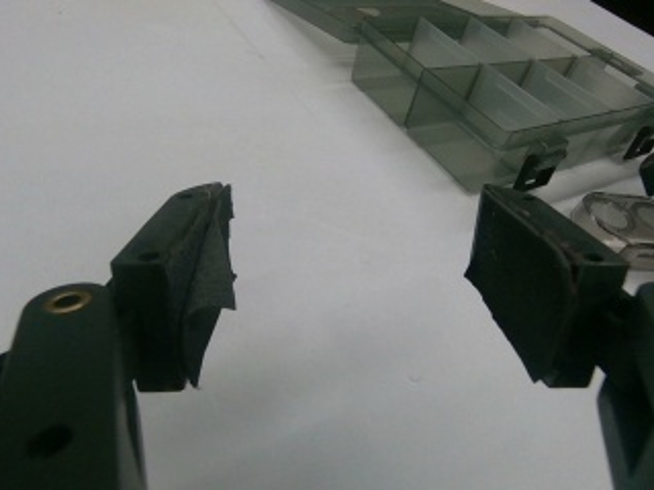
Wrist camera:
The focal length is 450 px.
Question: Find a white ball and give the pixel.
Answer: White ball not found.

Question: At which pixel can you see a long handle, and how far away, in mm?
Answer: No long handle in this image.

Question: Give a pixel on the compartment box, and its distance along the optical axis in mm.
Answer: (509,86), 252 mm

